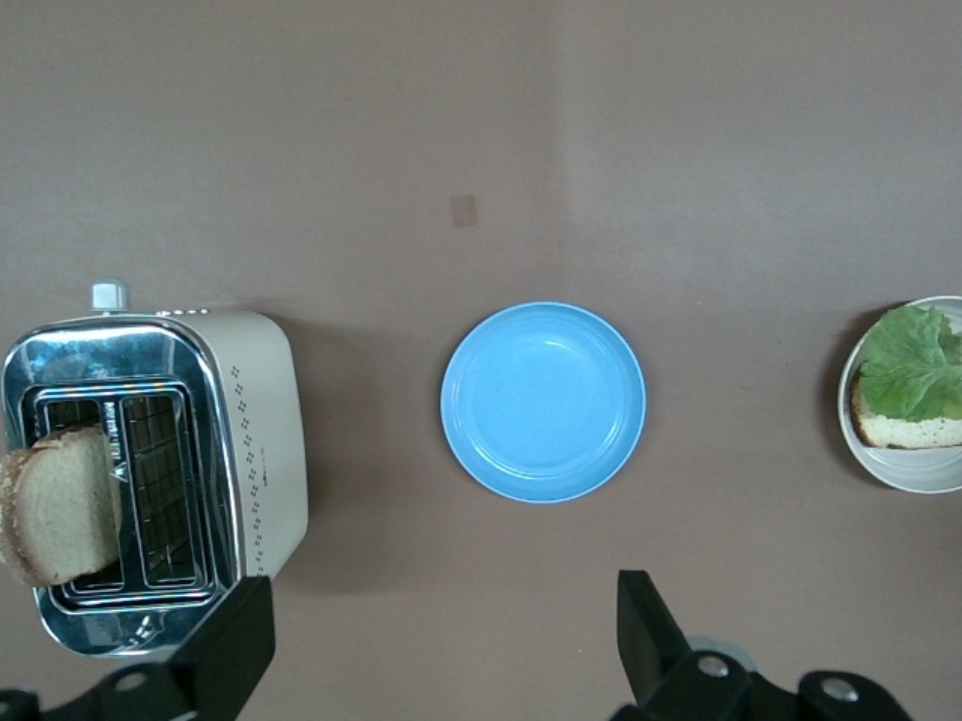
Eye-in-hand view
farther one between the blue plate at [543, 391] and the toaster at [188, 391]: blue plate
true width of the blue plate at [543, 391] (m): 0.198
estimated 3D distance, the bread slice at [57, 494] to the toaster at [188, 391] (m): 0.107
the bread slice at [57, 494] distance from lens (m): 0.385
